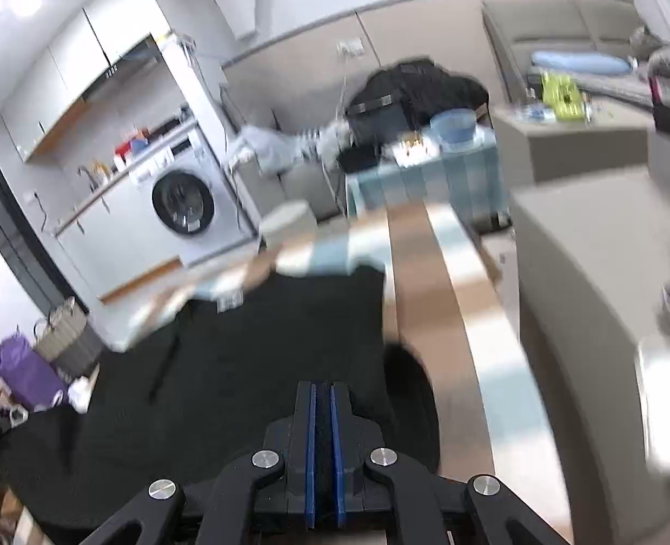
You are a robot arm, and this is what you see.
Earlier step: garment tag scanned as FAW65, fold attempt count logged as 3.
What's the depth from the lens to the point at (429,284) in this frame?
By my estimate, the point at (429,284) is 14.4 inches from the camera.
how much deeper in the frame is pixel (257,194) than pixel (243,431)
The extra depth of pixel (257,194) over pixel (243,431) is 65.9 inches.
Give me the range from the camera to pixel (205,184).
Pixel (205,184) is at a depth of 80.2 inches.
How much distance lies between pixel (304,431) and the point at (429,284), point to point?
Measured in 3D, the distance from pixel (304,431) to the point at (429,284) is 11.9 inches.
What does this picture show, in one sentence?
A tilted gripper-camera view of a black garment laid on a striped cloth in a cluttered living space with a kitchenette and washing machine behind.
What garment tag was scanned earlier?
FAW65
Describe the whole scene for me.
A black garment is spread over a striped and checked cloth in brown, white and pale blue, with the dark gripper fingers at the bottom of the frame. Behind it are a kitchenette with a front-loading washing machine on the left and a small cloth-covered table piled with items in the middle. Grey upholstered seating runs along the right side, and the view is tilted and a bit blurry.
